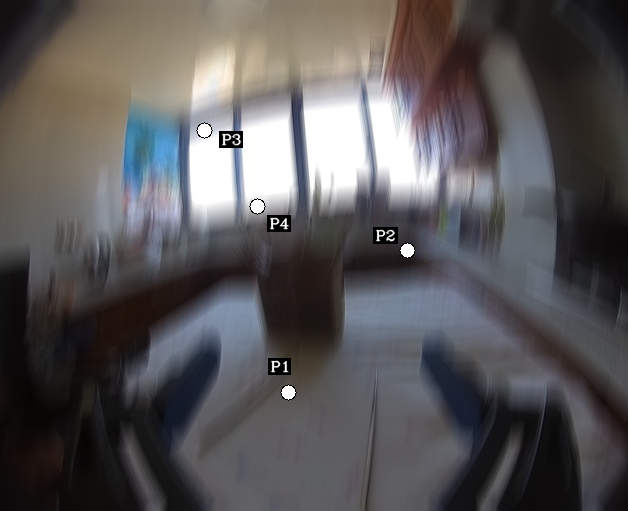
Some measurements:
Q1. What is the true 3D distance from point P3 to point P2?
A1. ~245cm

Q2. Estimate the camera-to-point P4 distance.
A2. The depth is 229cm.

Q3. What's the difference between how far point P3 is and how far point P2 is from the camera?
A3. It's 73cm farther away.

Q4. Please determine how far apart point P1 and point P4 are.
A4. That's roughly 222cm.

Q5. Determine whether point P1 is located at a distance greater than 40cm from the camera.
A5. No

